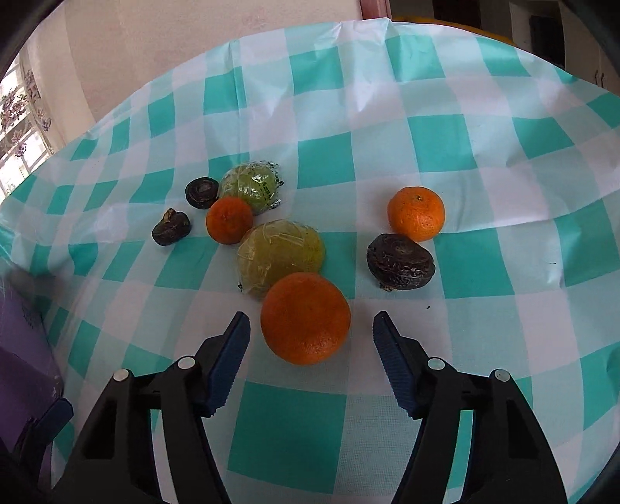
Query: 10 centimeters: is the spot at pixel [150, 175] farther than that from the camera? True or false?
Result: True
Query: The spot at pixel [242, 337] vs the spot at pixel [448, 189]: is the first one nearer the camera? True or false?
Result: True
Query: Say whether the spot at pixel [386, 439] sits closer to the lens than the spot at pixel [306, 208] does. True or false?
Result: True
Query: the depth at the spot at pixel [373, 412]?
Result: 9.9 centimeters
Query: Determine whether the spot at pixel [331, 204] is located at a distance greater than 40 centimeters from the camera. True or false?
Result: False
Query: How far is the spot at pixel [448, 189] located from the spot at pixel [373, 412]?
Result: 17.5 centimeters
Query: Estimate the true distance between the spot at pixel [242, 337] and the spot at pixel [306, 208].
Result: 13.2 centimeters
